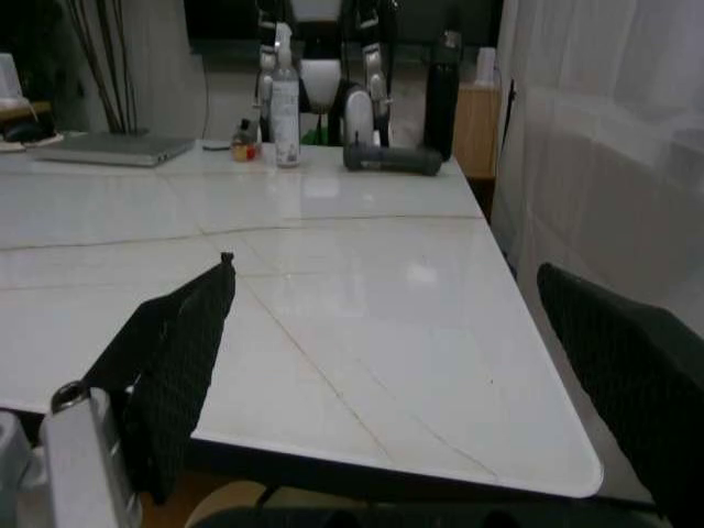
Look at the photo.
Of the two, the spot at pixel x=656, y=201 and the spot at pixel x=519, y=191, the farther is the spot at pixel x=519, y=191.
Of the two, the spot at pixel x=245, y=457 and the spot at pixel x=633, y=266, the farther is the spot at pixel x=633, y=266.
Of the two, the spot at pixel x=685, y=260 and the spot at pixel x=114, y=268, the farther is the spot at pixel x=685, y=260.
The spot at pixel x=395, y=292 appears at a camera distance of 40.9 cm.
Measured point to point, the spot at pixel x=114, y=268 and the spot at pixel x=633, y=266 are 127.3 cm apart.
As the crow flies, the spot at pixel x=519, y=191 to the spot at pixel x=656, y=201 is 85.0 cm.
